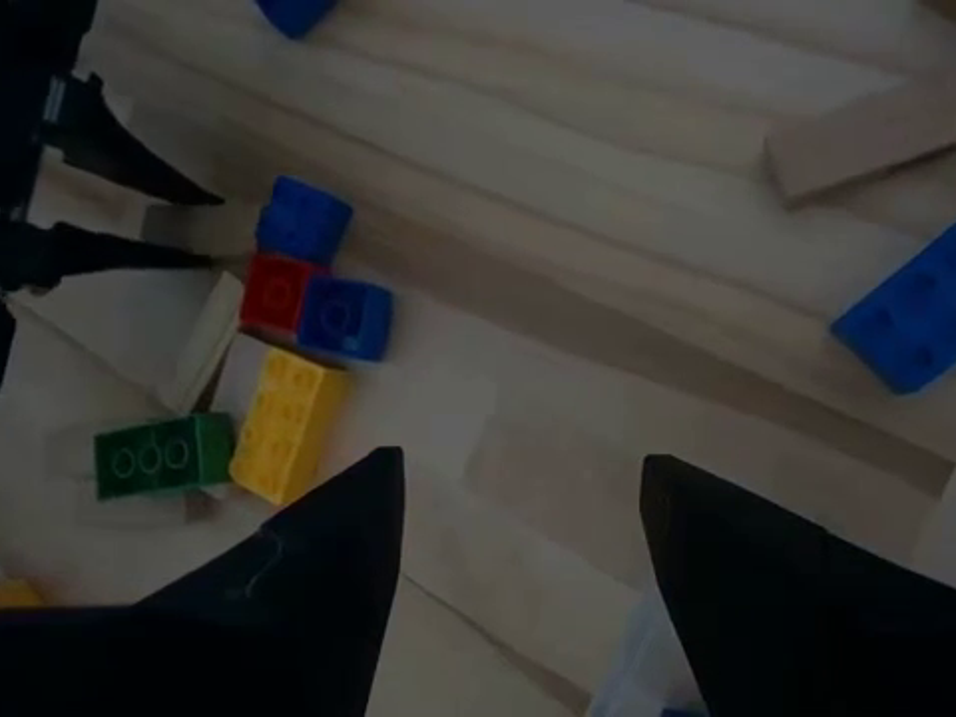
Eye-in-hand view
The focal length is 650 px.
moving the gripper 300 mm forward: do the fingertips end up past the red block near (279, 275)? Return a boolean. True
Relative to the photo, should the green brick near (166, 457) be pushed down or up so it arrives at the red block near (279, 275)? up
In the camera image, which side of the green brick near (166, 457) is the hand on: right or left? right
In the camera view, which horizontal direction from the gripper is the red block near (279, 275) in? left
